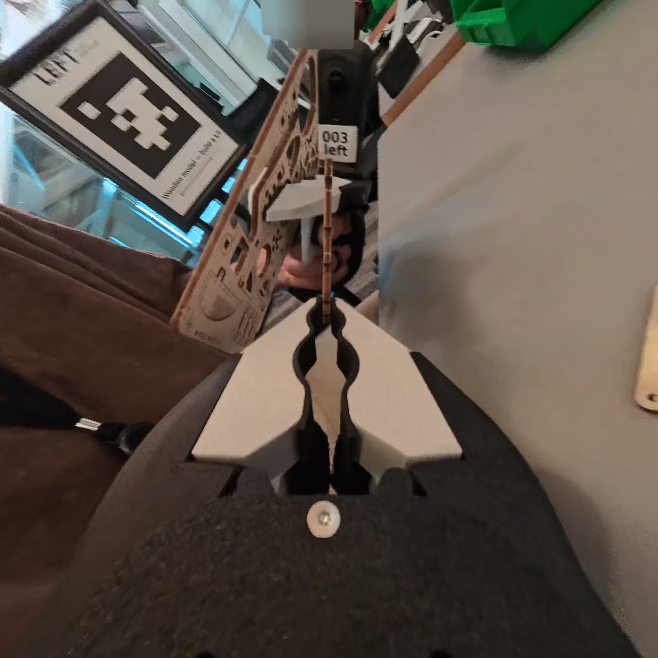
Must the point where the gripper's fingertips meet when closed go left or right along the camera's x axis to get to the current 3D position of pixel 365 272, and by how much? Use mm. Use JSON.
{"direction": "right", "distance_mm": 229}

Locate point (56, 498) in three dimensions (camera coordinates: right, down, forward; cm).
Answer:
(-19.7, 12.2, 20.0)

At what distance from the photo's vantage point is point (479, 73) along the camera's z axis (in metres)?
0.367

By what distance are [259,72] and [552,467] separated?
5726mm

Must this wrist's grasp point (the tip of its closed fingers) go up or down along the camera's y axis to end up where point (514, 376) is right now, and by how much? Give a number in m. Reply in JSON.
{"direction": "down", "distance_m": 0.038}

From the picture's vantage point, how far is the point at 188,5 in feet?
12.204

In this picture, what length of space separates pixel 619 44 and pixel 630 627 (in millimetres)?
341

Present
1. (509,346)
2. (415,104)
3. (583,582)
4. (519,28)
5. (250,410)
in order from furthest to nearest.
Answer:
(415,104)
(519,28)
(509,346)
(250,410)
(583,582)

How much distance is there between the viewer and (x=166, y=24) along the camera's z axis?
3647mm

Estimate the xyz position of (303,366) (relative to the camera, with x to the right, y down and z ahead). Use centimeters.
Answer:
(-0.9, 1.4, 10.1)

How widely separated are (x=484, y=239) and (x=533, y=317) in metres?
0.082

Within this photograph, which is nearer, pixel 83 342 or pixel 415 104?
pixel 83 342

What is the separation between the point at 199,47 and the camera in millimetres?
3865

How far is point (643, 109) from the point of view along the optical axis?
0.159m

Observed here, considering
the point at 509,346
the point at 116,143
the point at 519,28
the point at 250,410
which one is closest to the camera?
the point at 250,410

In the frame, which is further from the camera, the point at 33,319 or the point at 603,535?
the point at 33,319

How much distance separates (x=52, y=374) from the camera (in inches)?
9.50

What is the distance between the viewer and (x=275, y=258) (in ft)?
0.608

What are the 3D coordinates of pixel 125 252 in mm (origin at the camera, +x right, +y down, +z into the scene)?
(-270, -102, 366)

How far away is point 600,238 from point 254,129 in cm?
143.9

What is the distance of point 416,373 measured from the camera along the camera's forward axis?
0.284 feet

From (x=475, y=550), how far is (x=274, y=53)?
2.116m

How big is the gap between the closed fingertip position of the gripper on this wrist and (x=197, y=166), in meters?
0.547

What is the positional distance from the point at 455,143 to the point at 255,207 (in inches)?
11.44

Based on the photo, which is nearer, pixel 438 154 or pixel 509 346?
pixel 509 346

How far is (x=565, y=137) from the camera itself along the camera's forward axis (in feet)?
0.631

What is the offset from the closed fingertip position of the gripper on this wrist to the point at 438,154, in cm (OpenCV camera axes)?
(13.2, -19.5, 17.9)
